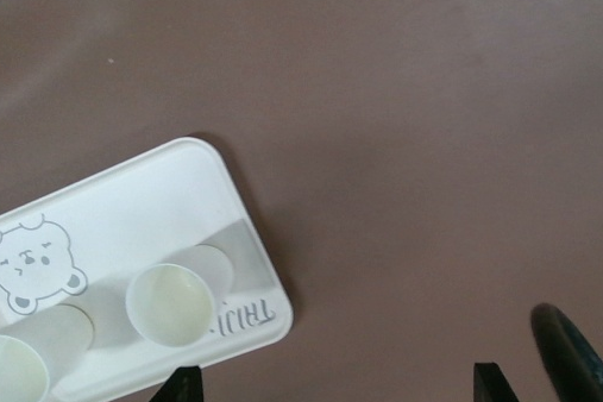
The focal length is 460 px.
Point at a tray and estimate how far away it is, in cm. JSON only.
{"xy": [140, 201], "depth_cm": 44.4}
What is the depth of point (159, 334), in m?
0.386
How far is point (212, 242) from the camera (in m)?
0.451
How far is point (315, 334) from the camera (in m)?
0.472
